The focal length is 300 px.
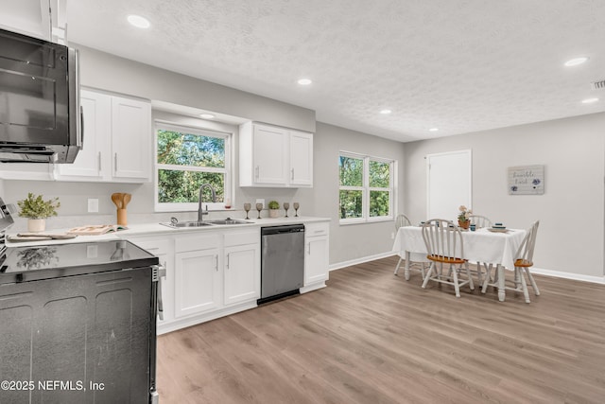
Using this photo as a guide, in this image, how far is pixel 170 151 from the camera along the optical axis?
136 inches

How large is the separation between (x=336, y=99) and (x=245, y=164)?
144cm

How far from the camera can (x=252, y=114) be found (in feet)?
12.1

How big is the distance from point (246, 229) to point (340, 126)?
2.95m

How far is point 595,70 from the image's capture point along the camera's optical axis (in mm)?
2963

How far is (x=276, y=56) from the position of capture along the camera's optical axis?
273 cm

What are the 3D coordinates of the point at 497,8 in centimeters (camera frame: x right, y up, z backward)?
(130, 129, -201)

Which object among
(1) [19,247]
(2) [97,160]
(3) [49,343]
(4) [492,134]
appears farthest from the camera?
(4) [492,134]

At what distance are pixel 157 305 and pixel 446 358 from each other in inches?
82.5

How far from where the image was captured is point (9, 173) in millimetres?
2260

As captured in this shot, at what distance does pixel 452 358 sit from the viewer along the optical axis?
7.55 ft

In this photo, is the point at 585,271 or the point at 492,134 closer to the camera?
the point at 585,271

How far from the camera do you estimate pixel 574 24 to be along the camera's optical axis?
2170 millimetres

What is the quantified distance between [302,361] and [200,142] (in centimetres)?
271

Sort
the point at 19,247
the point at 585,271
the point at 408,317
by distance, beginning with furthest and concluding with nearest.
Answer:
1. the point at 585,271
2. the point at 408,317
3. the point at 19,247

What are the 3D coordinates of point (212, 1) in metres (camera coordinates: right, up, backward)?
(-0.59, 1.31, -1.98)

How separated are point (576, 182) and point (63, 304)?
6168 millimetres

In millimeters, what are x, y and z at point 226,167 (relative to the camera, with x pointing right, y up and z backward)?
(-978, 437, -3879)

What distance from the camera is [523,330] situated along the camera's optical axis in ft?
9.11

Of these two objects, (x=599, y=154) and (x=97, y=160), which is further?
(x=599, y=154)

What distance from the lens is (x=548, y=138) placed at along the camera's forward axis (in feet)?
15.8

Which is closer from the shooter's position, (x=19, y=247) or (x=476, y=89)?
(x=19, y=247)

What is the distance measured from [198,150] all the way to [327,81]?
1731mm
